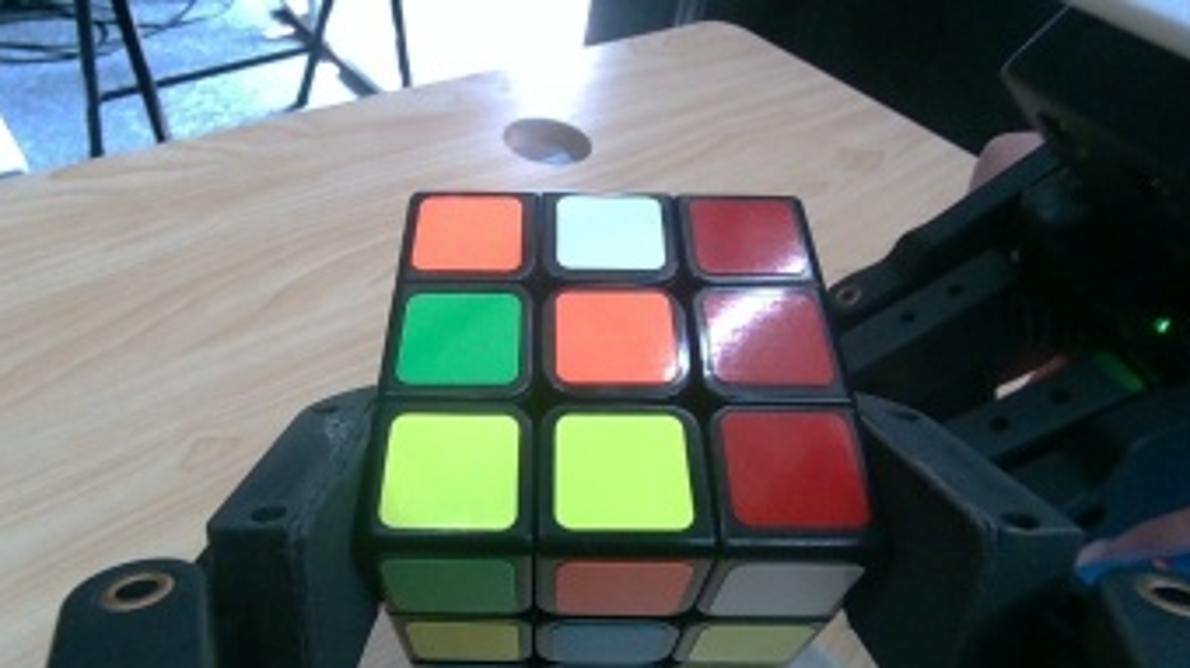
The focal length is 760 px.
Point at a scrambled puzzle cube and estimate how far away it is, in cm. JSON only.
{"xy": [614, 515], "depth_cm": 7.2}
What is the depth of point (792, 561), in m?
0.073
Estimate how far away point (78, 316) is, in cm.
29.1
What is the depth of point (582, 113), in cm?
45.1
